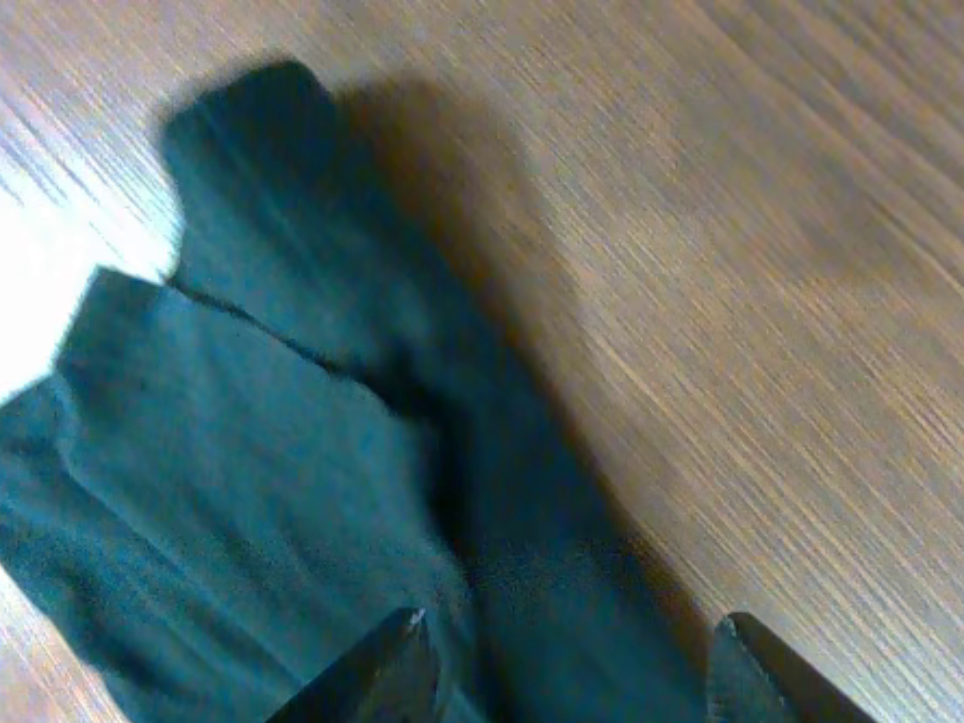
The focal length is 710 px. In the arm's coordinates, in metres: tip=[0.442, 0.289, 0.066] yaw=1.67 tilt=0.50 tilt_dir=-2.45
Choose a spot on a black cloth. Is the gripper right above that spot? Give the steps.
Black cloth: pixel (283, 435)
Where the gripper would land: (661, 534)
Offset right in the image: about -0.091 m
Offset up in the image: about 0.022 m
Image right, in the arm's axes = (cos(yaw), sin(yaw)) = (cos(1.67), sin(1.67)) = (-0.099, 0.995)
Image up, in the arm's axes = (-sin(yaw), cos(yaw)) = (-0.995, -0.099)
Move = offset right * image right + offset up * image up = -0.091 * (-0.099, 0.995) + 0.022 * (-0.995, -0.099) = (-0.013, -0.093) m
Target = tip + move = (0.442, 0.289) + (-0.013, -0.093) = (0.429, 0.196) m
Distance to move = sqrt((-0.013)^2 + (-0.093)^2) = 0.094 m
Lined up (within 0.02 m)? 0.094 >= 0.02, so no
